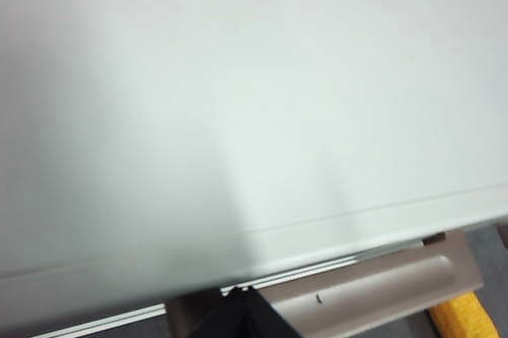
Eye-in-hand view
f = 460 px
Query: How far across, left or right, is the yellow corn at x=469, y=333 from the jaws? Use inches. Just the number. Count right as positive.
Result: 7.8
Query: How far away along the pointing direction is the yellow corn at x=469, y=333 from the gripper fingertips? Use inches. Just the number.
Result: 9.3
